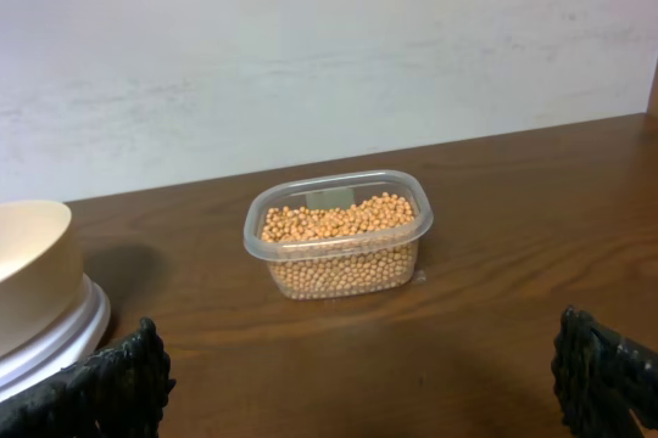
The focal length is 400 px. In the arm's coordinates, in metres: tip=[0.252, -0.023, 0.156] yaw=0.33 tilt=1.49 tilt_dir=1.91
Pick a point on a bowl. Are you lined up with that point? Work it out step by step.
Bowl: at (37, 267)
Going straight down, the gripper lands: below the image
Offset right in the image ≈ -0.229 m
Offset up in the image ≈ 0.153 m
Image right, in the arm's axes = (cos(yaw), sin(yaw)) = (cos(0.33), sin(0.33)) = (0.946, 0.324)
Image up, in the arm's axes = (-sin(yaw), cos(yaw)) = (-0.324, 0.946)
Move = offset right × image right + offset up × image up = -0.229 × (0.946, 0.324) + 0.153 × (-0.324, 0.946) = (-0.266, 0.071) m
New position = tip + move = (0.252, -0.023) + (-0.266, 0.071) = (-0.014, 0.048) m
Distance to move = √((-0.266)² + 0.071²) = 0.275 m
Lined up (within 0.02 m)? 0.275 ≥ 0.02, so no
